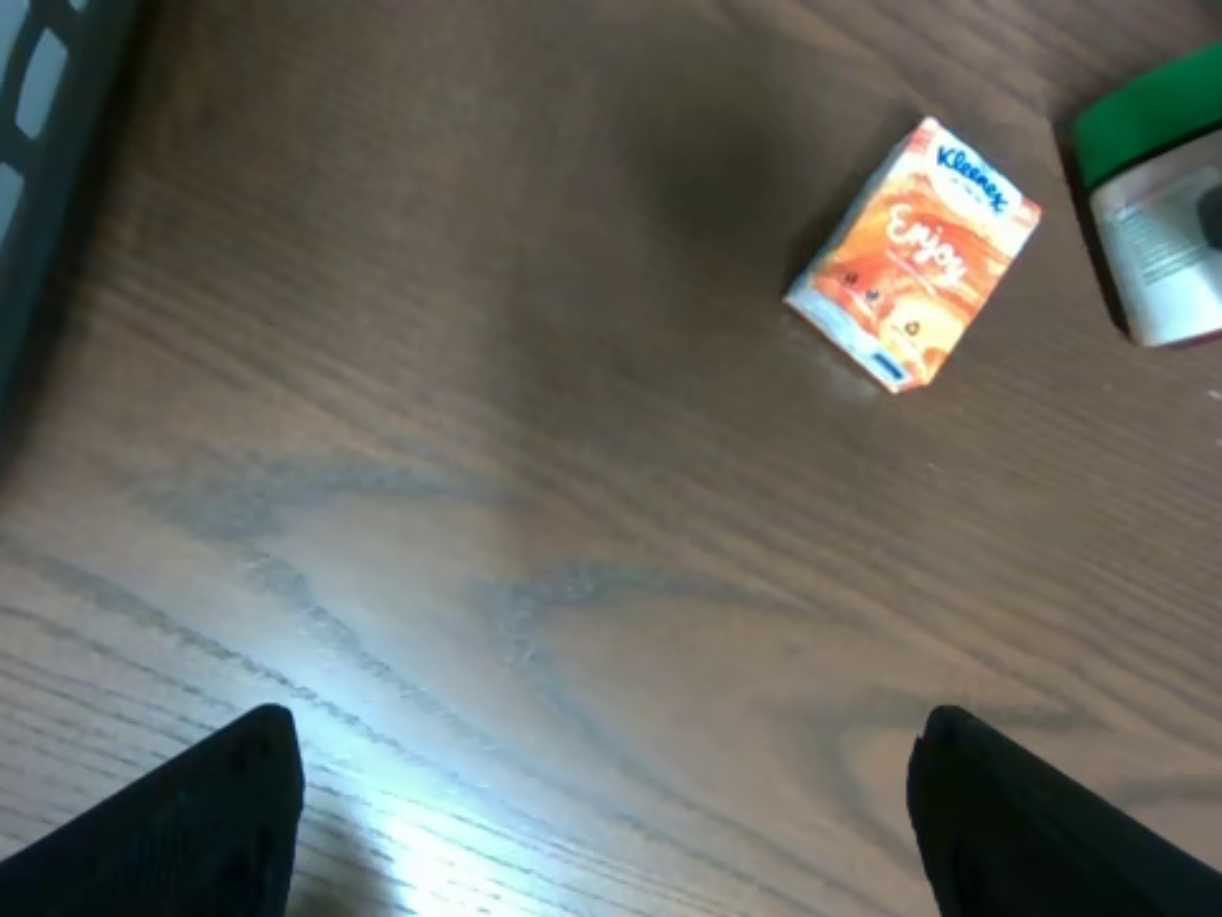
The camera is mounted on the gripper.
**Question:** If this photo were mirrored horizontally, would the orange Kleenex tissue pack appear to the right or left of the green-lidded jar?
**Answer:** right

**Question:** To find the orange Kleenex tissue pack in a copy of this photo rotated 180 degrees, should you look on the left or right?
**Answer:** left

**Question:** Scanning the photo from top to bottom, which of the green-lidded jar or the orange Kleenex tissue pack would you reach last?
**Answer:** the orange Kleenex tissue pack

